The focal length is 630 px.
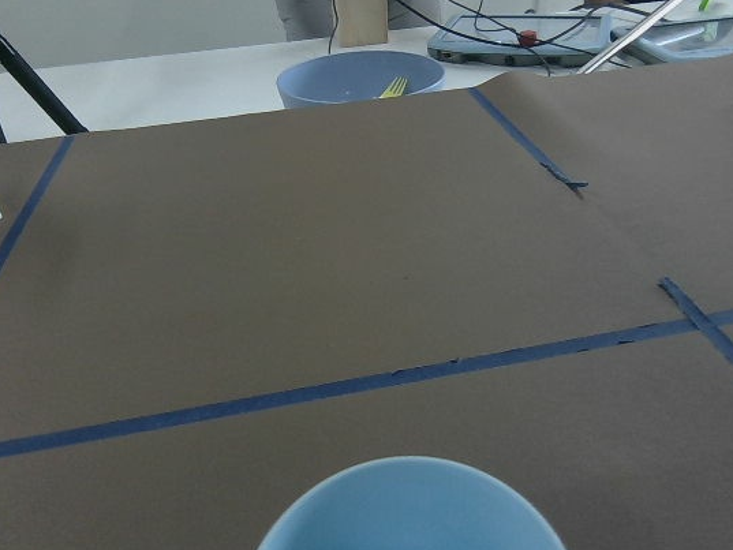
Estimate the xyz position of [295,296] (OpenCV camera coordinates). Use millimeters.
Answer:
(-42, 13, 377)

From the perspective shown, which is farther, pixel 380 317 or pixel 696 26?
pixel 696 26

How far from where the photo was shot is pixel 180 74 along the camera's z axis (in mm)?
1105

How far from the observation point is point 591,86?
2.082 feet

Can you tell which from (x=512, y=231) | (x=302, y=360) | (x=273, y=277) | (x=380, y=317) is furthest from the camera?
(x=512, y=231)

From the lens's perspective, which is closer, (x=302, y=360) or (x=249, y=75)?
(x=302, y=360)

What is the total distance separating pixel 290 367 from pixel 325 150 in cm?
26.9

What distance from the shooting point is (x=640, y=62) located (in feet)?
3.26

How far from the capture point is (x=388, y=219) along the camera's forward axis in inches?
17.51

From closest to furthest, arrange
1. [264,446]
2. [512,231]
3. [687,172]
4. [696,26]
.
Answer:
[264,446] < [512,231] < [687,172] < [696,26]

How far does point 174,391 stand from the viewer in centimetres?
31.9

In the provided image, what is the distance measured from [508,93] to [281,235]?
1.044 feet

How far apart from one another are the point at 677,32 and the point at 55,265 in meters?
1.03

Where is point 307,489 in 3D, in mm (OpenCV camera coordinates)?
(-24, 89, 266)

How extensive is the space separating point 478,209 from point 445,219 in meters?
0.03

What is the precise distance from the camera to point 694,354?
31.3 cm

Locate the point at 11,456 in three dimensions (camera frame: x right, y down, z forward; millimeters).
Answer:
(-160, 82, 291)

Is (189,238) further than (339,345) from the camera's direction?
Yes

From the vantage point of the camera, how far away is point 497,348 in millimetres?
327

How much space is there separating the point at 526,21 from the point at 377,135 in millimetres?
720

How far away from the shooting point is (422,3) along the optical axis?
1.45 meters

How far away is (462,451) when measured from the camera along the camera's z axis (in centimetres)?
27.5

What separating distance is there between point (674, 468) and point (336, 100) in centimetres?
63.7
